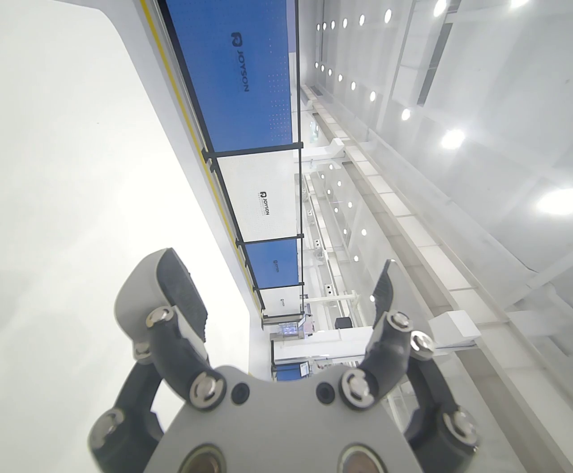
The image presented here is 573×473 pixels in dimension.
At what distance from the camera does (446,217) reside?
3169 mm

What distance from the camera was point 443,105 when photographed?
9.363 ft

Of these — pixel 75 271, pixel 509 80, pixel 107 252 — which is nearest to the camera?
pixel 75 271

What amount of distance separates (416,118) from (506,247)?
2374 millimetres

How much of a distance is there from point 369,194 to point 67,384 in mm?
5251

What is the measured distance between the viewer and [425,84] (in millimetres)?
3122

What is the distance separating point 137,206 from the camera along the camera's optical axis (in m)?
0.270

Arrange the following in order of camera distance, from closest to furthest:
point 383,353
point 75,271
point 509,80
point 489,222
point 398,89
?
point 383,353
point 75,271
point 509,80
point 489,222
point 398,89

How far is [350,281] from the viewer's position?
499.6cm

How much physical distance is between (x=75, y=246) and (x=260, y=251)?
218.6cm

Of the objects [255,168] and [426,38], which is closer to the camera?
[255,168]

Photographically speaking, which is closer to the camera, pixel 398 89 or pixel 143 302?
pixel 143 302

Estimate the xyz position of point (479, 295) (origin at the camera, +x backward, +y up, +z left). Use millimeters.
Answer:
(-2825, -818, -2854)

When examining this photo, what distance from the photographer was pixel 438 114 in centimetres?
295.2

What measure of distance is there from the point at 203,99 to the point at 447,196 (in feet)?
11.882

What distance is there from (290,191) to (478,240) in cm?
287.1

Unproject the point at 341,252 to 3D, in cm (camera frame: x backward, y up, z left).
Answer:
(-540.8, -41.8, -173.9)

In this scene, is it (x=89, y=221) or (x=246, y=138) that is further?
(x=246, y=138)

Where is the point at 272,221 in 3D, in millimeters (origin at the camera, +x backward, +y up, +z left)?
(-2060, 161, 57)

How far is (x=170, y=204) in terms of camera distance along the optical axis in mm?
354

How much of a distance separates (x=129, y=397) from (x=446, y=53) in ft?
14.088

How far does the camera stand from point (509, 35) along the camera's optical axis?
6.667ft

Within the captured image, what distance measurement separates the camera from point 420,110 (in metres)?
3.267
